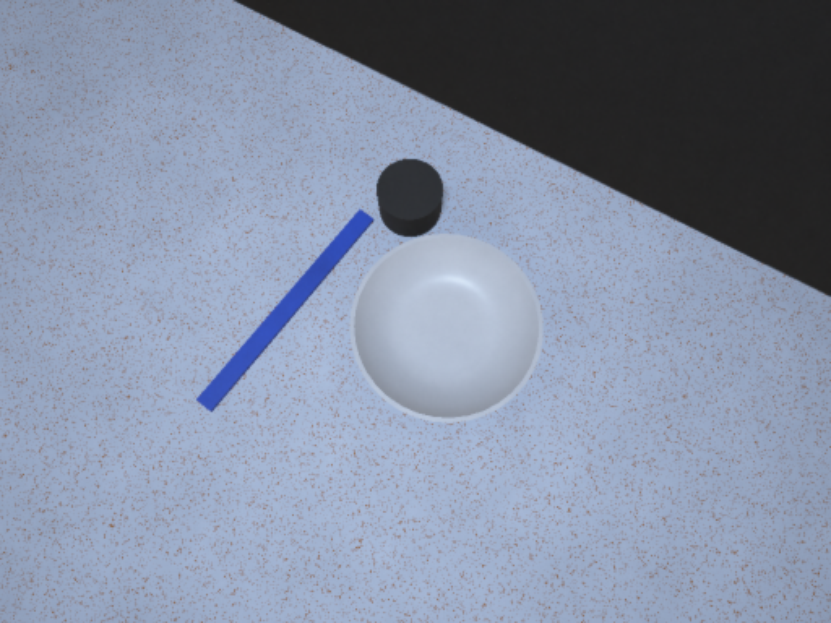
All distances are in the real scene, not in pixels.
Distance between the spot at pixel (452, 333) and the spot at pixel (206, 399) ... 173 mm
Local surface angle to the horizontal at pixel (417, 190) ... 0°
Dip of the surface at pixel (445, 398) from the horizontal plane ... 37°
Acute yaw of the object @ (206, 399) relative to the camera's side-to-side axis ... 53°
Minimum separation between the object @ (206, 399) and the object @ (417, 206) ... 6 mm
